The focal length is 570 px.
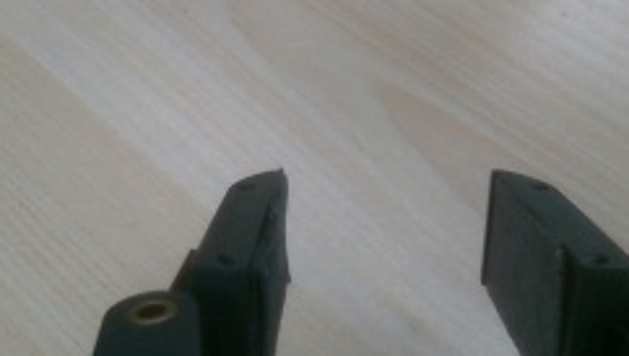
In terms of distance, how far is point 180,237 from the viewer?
0.531 ft

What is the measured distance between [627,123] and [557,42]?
3.5 cm

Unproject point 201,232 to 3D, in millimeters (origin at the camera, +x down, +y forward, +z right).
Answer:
(16, 162, -32)

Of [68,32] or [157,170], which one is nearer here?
[157,170]

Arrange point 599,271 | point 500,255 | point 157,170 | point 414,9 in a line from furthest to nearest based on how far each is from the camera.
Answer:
point 414,9 > point 157,170 > point 500,255 > point 599,271

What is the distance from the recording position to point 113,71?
0.186 m

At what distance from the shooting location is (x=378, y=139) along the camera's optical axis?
0.172m

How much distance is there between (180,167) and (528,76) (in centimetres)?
11.3

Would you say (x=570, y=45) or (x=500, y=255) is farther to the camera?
(x=570, y=45)

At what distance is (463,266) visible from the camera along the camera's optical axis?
0.508 feet

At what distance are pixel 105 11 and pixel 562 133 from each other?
0.156 metres

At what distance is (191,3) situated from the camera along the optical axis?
0.642 ft

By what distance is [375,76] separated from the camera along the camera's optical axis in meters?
0.181

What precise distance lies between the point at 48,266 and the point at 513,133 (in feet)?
0.462

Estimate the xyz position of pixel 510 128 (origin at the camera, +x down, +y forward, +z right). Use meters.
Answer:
(-0.015, 0.171, 0.060)

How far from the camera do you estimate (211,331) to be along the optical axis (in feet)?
0.245

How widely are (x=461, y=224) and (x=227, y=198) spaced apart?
8.7 cm

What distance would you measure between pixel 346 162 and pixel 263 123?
29 millimetres

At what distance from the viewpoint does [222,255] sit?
0.251ft

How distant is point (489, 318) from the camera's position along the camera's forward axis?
0.489ft

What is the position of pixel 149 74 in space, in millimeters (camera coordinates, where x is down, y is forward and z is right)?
(-34, 184, -53)

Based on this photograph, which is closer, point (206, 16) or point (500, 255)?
point (500, 255)

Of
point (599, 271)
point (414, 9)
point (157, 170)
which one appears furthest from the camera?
point (414, 9)
